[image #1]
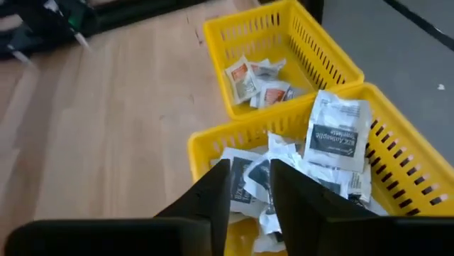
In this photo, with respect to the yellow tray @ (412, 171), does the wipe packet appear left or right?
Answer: left
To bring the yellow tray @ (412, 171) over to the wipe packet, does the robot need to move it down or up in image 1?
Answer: up
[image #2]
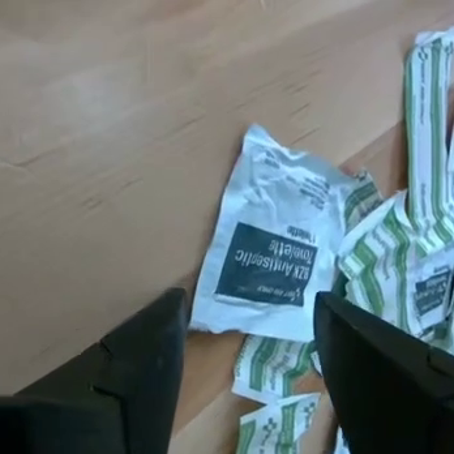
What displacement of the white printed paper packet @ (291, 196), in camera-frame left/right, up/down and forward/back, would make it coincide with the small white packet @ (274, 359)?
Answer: left: 2 mm / down: 49 mm / forward: 18 mm
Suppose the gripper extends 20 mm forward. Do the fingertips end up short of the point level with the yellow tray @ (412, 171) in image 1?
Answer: yes
